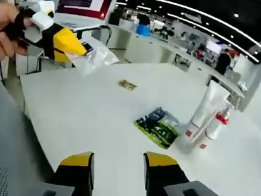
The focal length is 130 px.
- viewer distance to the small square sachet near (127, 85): 0.53 m
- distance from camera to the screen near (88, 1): 0.52 m
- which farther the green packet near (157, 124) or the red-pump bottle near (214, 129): The green packet
